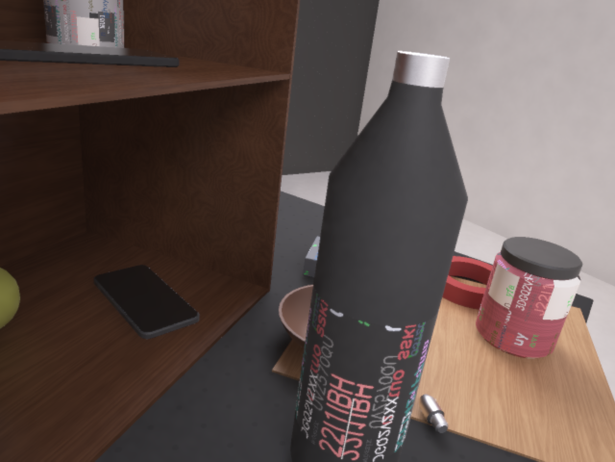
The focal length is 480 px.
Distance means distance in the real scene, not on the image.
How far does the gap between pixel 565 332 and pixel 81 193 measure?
676 millimetres

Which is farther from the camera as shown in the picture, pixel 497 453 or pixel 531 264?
pixel 531 264

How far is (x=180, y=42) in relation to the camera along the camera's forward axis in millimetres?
553

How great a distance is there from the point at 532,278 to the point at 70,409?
1.515 feet

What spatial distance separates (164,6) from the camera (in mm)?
546

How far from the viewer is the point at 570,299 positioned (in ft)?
1.727

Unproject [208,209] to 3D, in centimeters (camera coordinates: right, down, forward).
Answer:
(-12.7, -2.8, 61.5)

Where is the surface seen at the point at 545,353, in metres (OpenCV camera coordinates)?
(0.266, 0.137, 0.548)

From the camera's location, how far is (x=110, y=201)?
26.48 inches

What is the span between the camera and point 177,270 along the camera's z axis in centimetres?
63.3

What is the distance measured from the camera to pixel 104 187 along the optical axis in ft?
2.193

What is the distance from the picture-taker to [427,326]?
314mm

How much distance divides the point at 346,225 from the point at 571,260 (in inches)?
14.10

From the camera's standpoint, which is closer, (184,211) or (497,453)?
(497,453)

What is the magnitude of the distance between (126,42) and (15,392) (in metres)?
0.405

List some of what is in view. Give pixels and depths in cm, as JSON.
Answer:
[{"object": "phone", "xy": [70, 54], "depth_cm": 38.1}, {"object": "bottle", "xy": [380, 273], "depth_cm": 28.7}, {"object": "plug", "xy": [432, 413], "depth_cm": 43.3}, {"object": "jar", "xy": [528, 296], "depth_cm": 52.1}]

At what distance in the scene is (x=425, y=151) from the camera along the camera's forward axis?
27.3cm

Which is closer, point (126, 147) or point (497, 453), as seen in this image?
point (497, 453)
